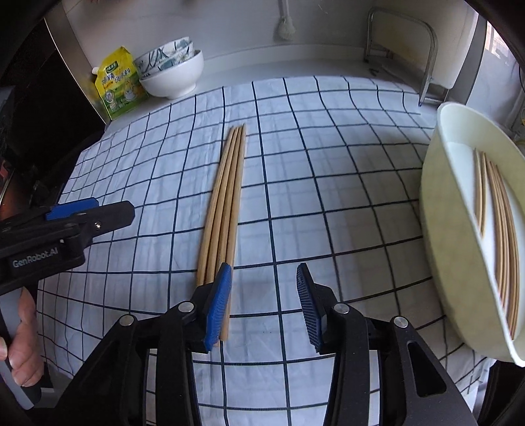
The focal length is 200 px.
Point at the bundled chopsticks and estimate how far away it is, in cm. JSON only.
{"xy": [226, 197], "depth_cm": 18.3}
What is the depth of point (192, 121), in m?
0.26
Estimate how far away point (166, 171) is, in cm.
22.1
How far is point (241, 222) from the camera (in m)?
0.18
